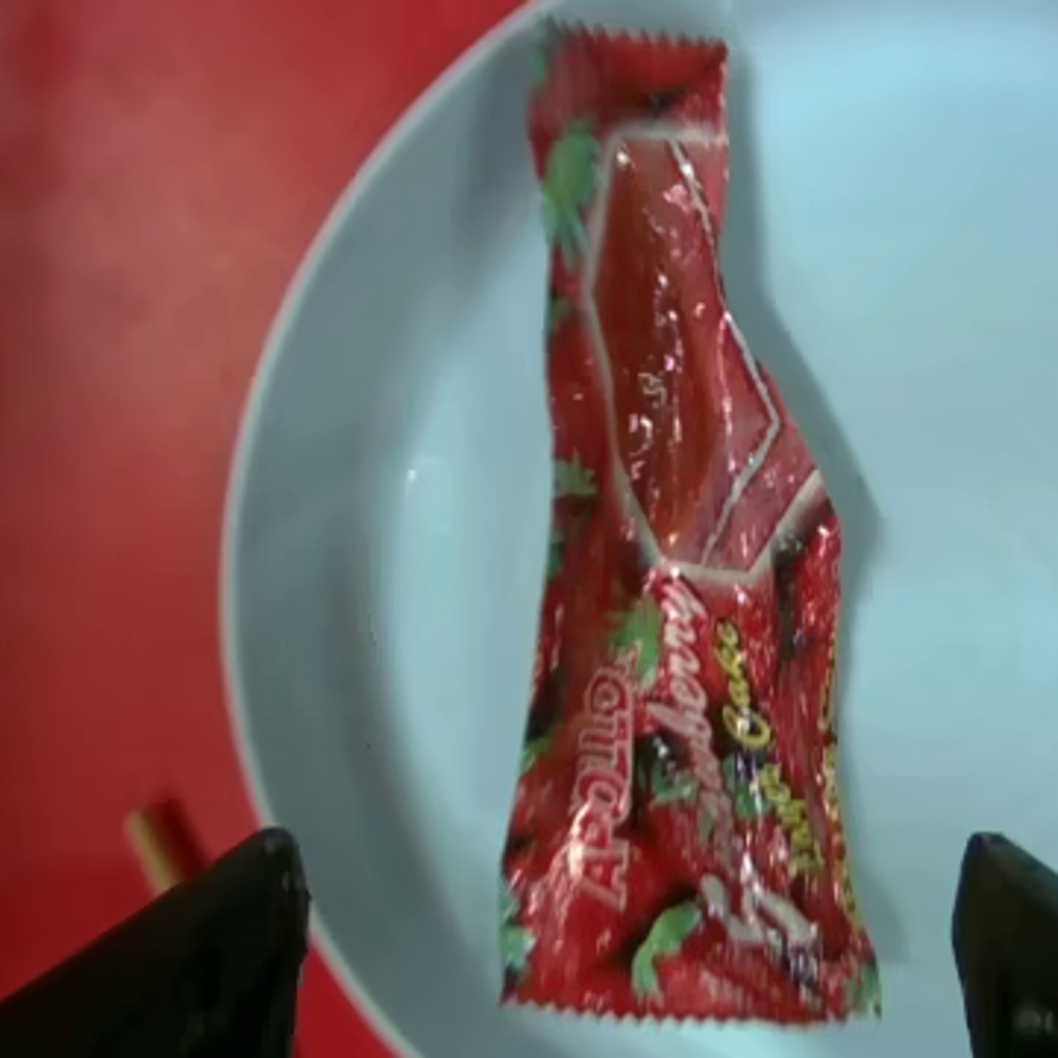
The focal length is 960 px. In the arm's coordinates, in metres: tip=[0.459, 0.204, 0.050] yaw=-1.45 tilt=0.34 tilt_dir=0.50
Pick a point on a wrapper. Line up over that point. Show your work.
Wrapper: at (680, 915)
Where the gripper would land: (666, 744)
Error right in the image ≈ 0.002 m
Error up in the image ≈ -0.025 m
Image right, in the arm's axes = (cos(yaw), sin(yaw)) = (cos(-1.45), sin(-1.45)) = (0.121, -0.993)
Image up, in the arm's axes = (-sin(yaw), cos(yaw)) = (0.993, 0.121)
Move = error right × image right + error up × image up = 0.002 × (0.121, -0.993) + (-0.025) × (0.993, 0.121) = (-0.025, -0.005) m
Goal = tip + move = (0.459, 0.204) + (-0.025, -0.005) = (0.434, 0.199) m
Length of the move = √((-0.025)² + (-0.005)²) = 0.025 m
Lined up to begin with (within 0.02 m)? 0.025 ≥ 0.02, so no
